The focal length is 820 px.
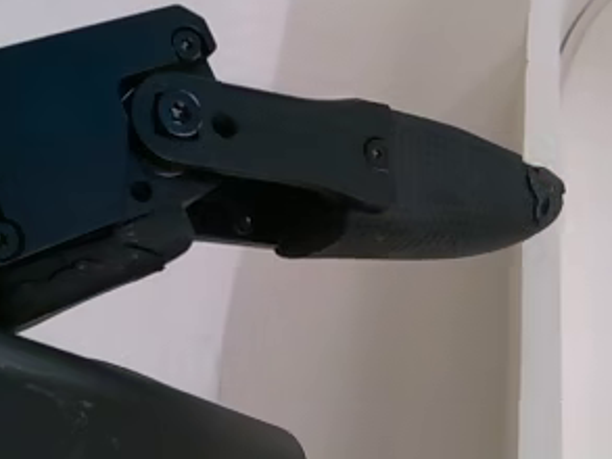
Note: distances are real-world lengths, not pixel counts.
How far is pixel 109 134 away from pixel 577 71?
3.194 ft

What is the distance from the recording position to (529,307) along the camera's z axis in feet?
2.295

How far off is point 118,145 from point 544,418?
620 mm

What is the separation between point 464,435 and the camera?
0.777 m

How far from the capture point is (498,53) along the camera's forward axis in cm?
97.2

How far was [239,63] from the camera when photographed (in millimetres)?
667

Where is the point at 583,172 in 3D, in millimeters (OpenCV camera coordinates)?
(296, -62, 908)

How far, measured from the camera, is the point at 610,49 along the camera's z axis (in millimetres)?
990

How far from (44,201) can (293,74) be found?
0.896 metres

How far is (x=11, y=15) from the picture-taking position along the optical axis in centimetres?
33.4

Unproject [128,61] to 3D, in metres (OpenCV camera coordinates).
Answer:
(-0.019, -0.018, 0.088)

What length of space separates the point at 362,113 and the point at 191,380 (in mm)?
516

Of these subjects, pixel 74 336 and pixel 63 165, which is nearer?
pixel 63 165

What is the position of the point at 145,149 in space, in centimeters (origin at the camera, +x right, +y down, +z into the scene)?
(-1.7, -0.9, 8.6)

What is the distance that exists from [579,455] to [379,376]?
0.193 m

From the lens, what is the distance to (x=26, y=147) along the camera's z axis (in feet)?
0.265

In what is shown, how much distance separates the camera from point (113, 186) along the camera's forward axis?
0.085 m

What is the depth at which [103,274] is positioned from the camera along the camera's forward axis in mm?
85

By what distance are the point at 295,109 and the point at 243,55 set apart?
0.602 metres
